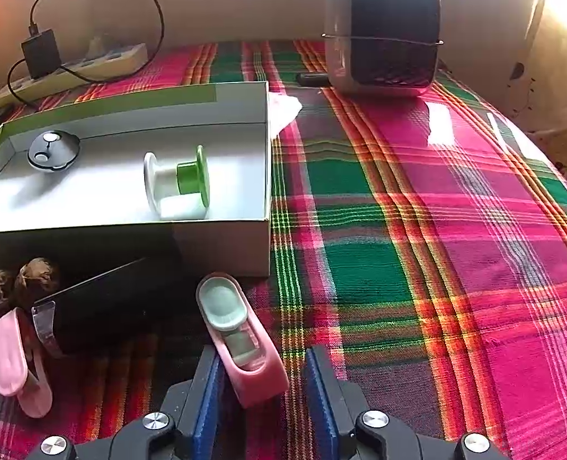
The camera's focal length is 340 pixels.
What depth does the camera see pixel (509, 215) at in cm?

19.6 cm

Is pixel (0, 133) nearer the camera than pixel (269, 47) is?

yes

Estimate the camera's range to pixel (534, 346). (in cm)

12.7 cm

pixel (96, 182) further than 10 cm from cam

yes

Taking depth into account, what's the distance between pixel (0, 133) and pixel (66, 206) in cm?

13.9 cm

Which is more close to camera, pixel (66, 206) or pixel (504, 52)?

pixel (66, 206)

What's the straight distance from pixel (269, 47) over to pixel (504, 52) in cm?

45.2 cm

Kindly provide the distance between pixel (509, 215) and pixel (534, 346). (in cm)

10.0 cm

